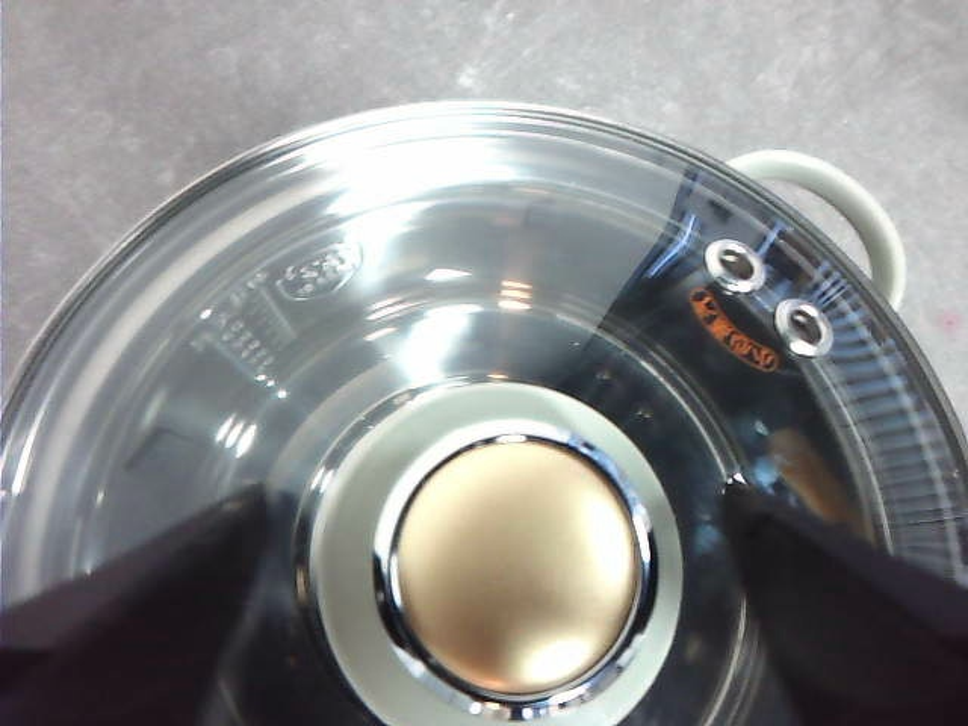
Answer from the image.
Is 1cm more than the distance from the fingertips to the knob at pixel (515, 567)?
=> no
